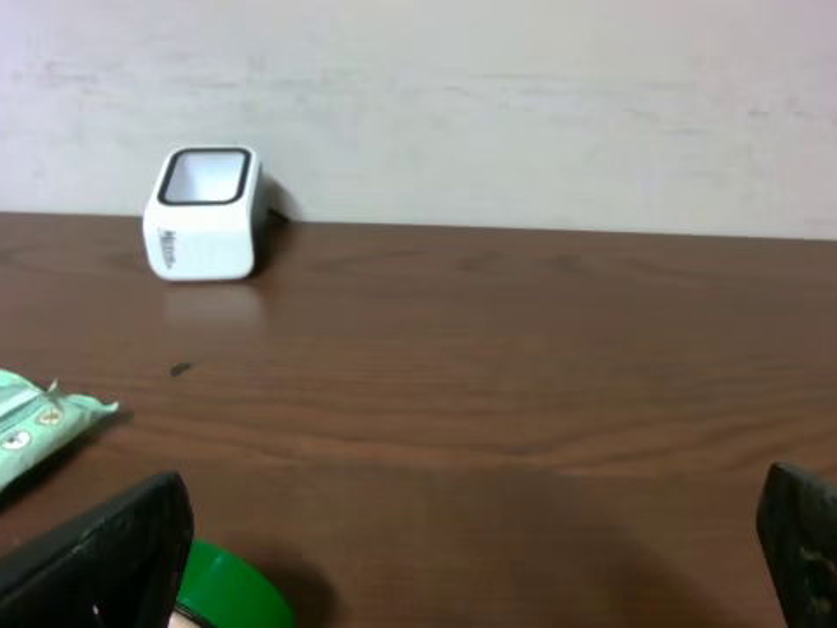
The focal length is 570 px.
Prompt: What's the spacing between the jaw tips and the green-lidded jar?
A) 13.8 cm B) 55.9 cm C) 6.9 cm D) 27.8 cm
Response: A)

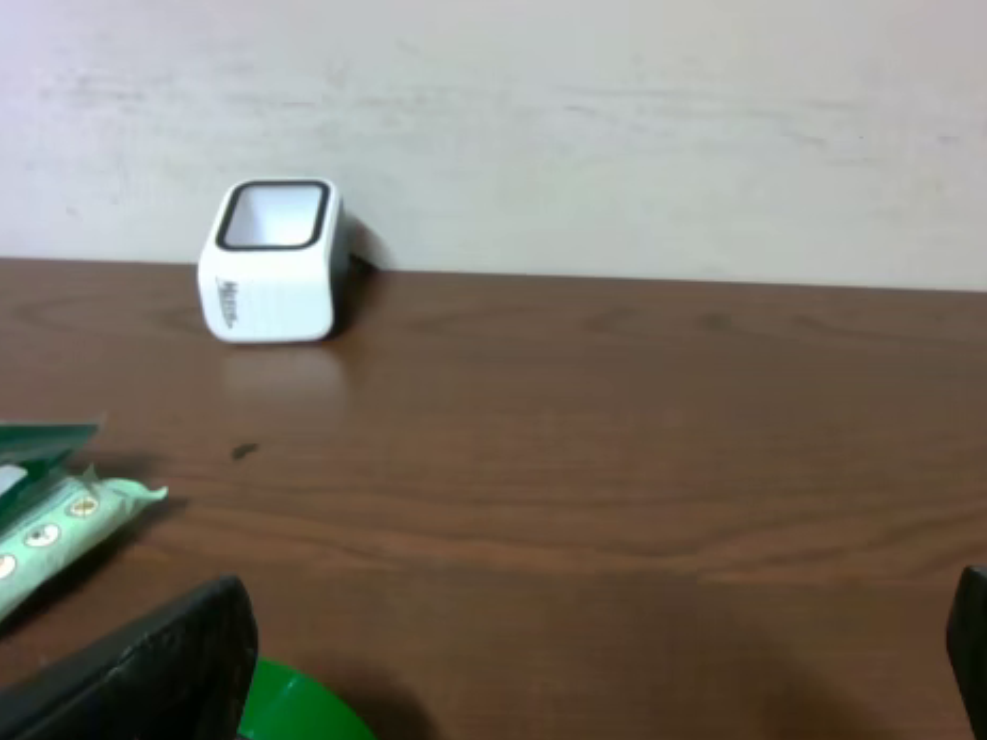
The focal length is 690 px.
Prompt: What's the spacing between the jaw tips and the green-lidded jar?
A) 7.2 cm B) 13.8 cm C) 3.7 cm
Response: B)

